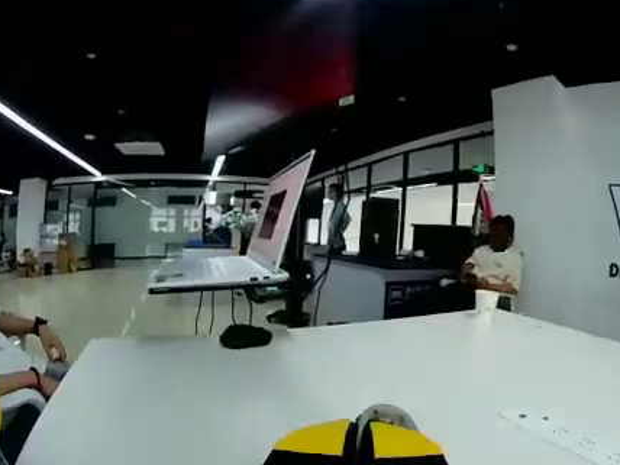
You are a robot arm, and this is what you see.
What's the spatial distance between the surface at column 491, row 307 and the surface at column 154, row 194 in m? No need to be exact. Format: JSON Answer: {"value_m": 6.1}
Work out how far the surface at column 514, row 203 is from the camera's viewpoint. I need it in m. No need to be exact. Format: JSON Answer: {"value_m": 2.2}
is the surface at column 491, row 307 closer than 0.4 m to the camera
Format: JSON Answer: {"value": false}
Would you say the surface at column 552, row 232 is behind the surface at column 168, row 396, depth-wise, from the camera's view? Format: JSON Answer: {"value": true}
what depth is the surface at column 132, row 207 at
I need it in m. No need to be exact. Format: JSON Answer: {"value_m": 5.4}
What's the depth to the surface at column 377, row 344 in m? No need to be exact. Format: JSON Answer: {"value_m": 0.5}
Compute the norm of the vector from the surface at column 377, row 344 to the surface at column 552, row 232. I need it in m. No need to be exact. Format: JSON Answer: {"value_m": 2.2}
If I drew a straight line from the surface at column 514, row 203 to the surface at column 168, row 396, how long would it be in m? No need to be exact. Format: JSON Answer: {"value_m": 2.7}
